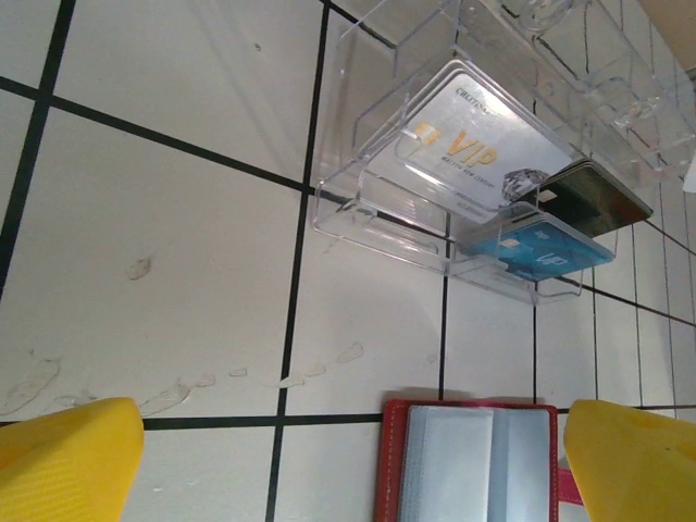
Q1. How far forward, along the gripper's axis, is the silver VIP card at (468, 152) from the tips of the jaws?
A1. Looking down the gripper's axis, the fingertips are behind the silver VIP card at (468, 152) by 12 centimetres.

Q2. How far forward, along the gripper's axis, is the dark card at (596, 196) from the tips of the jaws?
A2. Looking down the gripper's axis, the fingertips are behind the dark card at (596, 196) by 15 centimetres.

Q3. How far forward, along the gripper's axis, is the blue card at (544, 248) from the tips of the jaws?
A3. Looking down the gripper's axis, the fingertips are behind the blue card at (544, 248) by 16 centimetres.

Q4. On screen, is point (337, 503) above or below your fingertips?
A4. Point (337, 503) appears below the fingertips in the picture.

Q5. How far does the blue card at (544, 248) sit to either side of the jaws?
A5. To line the gripper up with the blue card at (544, 248), it needs to move 11 centimetres right.

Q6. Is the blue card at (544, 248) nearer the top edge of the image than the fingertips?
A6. Yes.

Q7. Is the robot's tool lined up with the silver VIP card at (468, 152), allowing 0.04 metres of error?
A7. No.

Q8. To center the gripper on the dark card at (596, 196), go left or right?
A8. From the hand's current position, the dark card at (596, 196) is to the right.

